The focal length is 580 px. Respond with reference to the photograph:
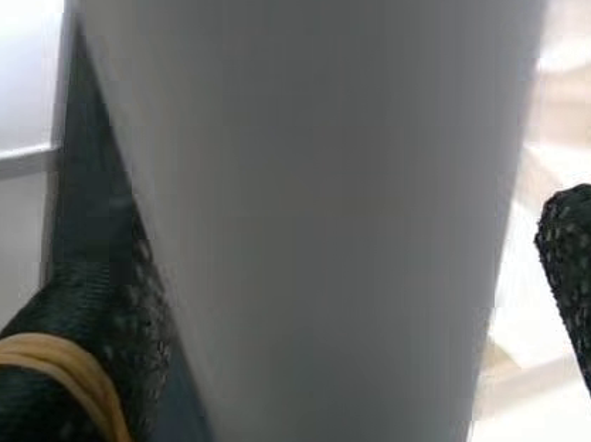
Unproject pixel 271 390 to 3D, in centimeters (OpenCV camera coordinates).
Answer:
(-0.3, 2.1, 7.4)

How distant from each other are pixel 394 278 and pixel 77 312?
0.117ft

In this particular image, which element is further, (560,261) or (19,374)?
(560,261)

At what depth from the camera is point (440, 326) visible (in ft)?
0.23

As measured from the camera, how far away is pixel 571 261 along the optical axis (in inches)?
3.36

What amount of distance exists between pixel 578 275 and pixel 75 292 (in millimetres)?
68

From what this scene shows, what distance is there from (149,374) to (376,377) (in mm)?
27

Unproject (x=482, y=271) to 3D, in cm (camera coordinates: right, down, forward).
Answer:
(2.3, 0.6, 7.2)

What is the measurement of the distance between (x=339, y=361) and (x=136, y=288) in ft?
0.09

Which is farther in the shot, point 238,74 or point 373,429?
point 373,429

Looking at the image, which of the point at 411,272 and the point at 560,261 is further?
the point at 560,261

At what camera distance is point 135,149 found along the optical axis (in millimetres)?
62

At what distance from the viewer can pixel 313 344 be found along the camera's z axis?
0.07 meters

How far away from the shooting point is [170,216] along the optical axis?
6.4 cm

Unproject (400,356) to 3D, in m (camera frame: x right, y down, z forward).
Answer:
(0.013, 0.016, 0.071)

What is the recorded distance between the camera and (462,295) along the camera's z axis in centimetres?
7.1

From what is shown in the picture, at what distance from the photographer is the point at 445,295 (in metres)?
0.07

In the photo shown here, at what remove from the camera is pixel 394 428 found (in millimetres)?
79

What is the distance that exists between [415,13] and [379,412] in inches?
1.96

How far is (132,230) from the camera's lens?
0.08m
